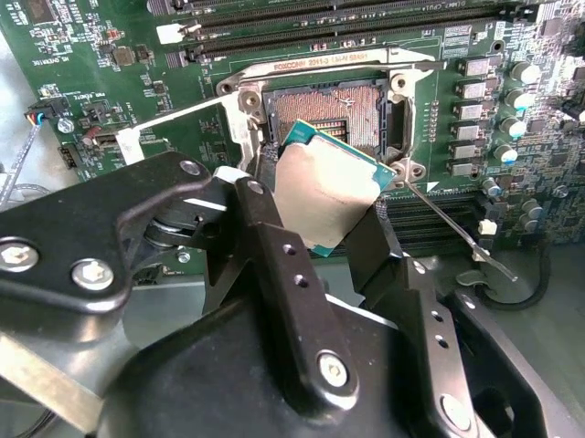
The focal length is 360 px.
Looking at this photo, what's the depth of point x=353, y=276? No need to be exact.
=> In this image, the depth of point x=353, y=276 is roughly 14 centimeters.
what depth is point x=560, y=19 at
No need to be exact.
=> The distance from the camera to point x=560, y=19 is 15 centimeters.
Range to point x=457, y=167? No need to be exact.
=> The range from the camera to point x=457, y=167 is 19 centimeters.
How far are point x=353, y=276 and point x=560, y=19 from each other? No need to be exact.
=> A straight line from point x=353, y=276 to point x=560, y=19 would be 14 centimeters long.
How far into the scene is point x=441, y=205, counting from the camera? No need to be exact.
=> The distance from the camera to point x=441, y=205 comes out to 21 centimeters.
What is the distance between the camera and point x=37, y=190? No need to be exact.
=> In camera coordinates, point x=37, y=190 has a depth of 23 centimeters.
